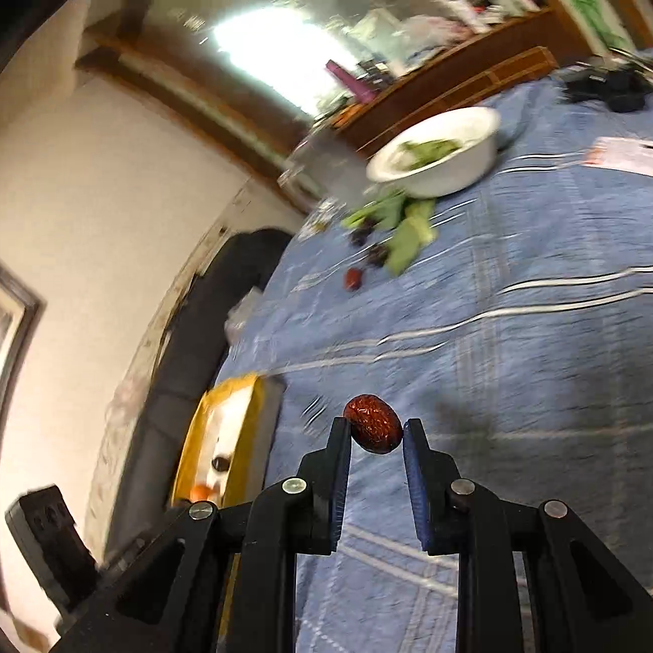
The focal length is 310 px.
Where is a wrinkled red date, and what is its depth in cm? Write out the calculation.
Position in the image: (373, 425)
Opposite edges: (361, 395), (387, 453)
Size in pixels = √((387 − 361)² + (453 − 395)²) = 64 px
Actual size ≈ 2.8 cm
Distance = focal length × actual size / size in pixels = 310 × 2.8 / 64 = 13.6 cm
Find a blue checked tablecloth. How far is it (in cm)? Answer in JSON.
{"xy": [604, 377], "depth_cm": 11.5}
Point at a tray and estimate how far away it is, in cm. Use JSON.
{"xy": [257, 402], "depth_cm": 29.7}
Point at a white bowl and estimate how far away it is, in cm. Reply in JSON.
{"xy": [438, 171], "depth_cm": 24.3}
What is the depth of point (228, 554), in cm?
6.2
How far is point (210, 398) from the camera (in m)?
0.402
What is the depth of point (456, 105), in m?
0.704
